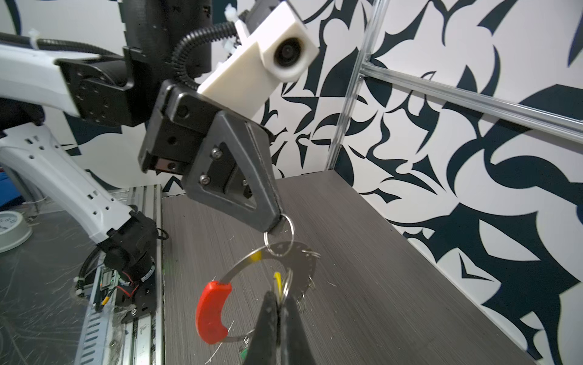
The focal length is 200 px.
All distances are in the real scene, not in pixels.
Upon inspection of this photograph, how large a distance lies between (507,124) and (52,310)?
101.7 cm

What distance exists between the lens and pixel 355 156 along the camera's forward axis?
871 mm

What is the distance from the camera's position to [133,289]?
0.422m

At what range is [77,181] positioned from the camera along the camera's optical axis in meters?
0.345

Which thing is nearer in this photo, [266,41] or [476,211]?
[266,41]

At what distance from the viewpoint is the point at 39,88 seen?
221 mm

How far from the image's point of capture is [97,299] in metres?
0.405

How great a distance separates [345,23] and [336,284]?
0.754 metres

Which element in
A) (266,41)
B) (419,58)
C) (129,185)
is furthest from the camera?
(129,185)

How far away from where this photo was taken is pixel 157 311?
412mm

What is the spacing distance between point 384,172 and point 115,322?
0.846 metres

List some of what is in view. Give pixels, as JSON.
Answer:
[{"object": "keyring", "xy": [211, 311]}, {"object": "small split ring", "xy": [292, 230]}]

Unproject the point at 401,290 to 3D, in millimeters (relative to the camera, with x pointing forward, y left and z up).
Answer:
(526, -320, -256)

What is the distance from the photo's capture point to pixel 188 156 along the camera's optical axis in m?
0.154

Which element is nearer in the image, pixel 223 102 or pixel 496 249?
pixel 223 102

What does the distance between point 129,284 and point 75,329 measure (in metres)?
0.096

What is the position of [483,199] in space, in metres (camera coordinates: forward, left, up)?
(0.515, -0.523, -0.035)

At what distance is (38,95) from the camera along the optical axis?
0.753ft
